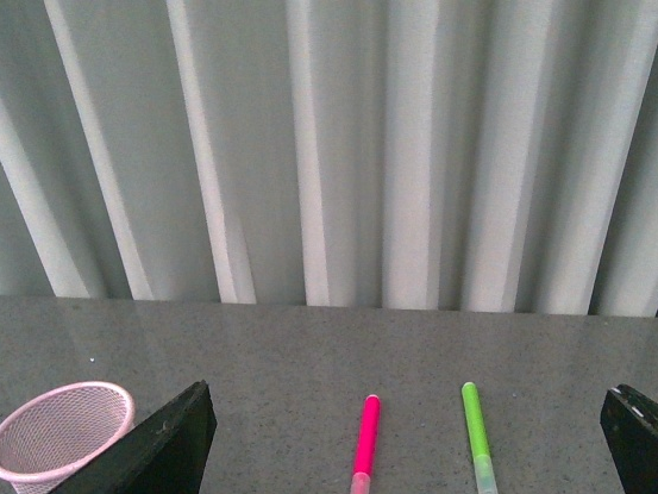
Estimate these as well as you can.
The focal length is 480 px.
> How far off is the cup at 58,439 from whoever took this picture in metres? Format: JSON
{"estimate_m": 0.356}
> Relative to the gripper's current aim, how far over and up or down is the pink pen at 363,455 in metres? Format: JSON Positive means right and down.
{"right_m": -0.007, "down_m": 0.261}
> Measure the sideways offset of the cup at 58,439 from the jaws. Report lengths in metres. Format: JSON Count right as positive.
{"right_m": -0.238}
